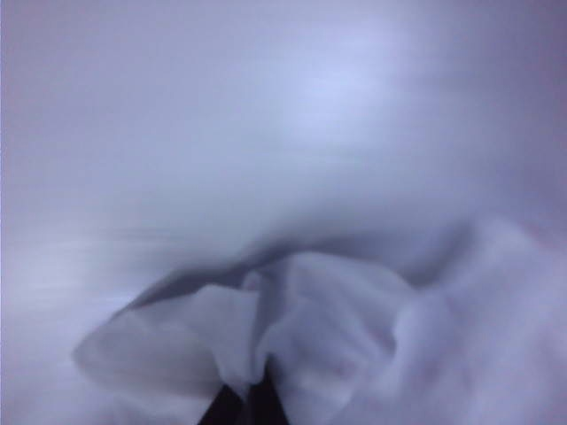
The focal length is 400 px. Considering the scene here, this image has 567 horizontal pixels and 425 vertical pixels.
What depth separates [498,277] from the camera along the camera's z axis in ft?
0.350

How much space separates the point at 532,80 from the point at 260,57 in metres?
0.064

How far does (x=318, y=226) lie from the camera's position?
0.348ft

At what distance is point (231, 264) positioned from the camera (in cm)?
10.0

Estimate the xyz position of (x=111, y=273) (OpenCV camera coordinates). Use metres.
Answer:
(-0.045, 0.016, 0.103)

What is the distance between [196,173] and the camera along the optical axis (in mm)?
98

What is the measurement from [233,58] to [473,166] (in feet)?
0.215

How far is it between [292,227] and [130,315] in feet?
0.159

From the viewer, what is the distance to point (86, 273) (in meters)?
0.103

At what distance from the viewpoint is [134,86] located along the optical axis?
9.3 cm

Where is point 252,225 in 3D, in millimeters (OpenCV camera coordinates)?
(-9, 3, 99)

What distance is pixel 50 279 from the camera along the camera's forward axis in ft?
0.339

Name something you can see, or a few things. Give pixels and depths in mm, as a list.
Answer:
- table (267, 106): 95 mm
- wet wipes (337, 320): 107 mm

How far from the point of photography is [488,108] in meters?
0.098

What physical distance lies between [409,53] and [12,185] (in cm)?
9.9
